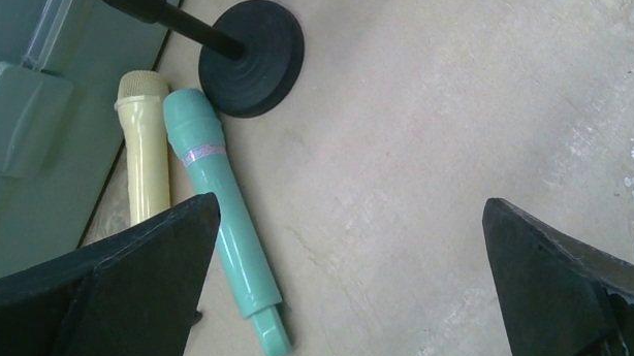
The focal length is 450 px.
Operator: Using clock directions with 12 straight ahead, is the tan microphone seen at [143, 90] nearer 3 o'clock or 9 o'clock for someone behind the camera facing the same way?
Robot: 9 o'clock
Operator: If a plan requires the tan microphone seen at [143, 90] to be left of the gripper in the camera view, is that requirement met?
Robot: yes
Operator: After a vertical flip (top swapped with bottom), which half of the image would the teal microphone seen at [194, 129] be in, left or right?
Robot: left
